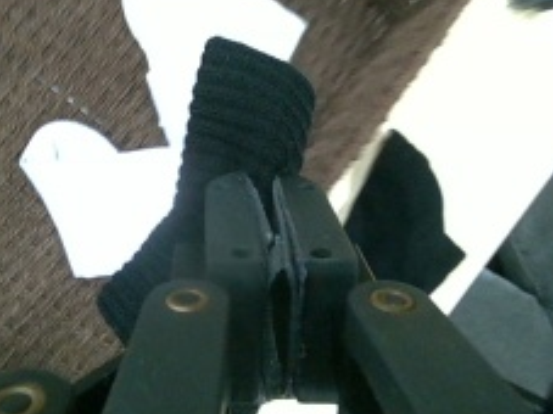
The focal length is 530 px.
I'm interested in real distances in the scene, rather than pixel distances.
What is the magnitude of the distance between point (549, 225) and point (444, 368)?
1.913 feet

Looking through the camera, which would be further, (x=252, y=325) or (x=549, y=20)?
(x=549, y=20)

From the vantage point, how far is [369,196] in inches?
16.10

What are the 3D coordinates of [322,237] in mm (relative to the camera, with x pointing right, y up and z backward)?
(7, -5, -88)

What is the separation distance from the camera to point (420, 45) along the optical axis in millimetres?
300

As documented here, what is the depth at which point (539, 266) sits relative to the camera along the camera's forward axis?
1.995ft

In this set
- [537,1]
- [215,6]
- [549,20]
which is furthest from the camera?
[549,20]

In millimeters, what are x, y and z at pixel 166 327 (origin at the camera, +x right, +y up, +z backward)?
(-14, -15, -65)

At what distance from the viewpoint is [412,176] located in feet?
1.327

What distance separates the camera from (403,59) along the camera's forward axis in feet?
1.011

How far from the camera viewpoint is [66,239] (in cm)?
35.0

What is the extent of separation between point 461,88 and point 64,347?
35.3cm

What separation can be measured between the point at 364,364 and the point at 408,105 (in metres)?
0.368

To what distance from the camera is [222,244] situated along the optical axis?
84 millimetres

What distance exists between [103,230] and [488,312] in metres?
0.406

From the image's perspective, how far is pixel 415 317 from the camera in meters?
0.072

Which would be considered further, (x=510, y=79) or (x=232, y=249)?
(x=510, y=79)

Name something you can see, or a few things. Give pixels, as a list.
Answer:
- ribbed cuff [247, 115]
